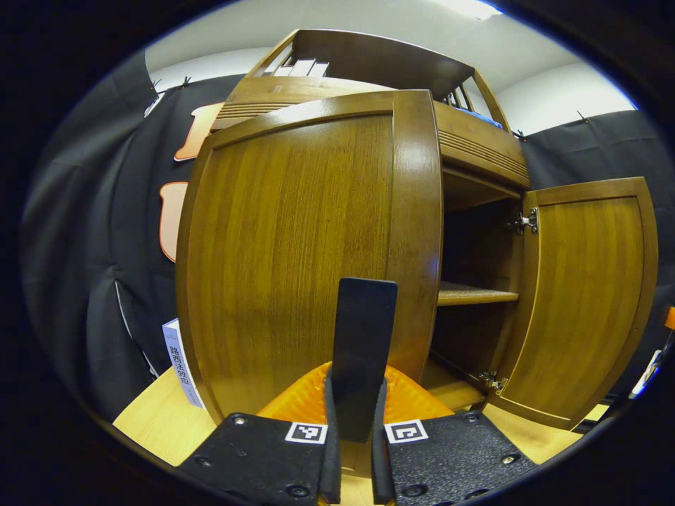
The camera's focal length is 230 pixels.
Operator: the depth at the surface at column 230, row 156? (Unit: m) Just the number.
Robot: 0.20
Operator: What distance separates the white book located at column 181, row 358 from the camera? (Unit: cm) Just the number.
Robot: 32
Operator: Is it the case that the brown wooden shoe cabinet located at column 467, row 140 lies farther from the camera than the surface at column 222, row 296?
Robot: Yes
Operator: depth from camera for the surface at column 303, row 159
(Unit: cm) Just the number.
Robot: 17
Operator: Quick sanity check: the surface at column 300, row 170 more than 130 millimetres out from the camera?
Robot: Yes
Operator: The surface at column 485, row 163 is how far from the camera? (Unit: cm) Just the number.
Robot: 28
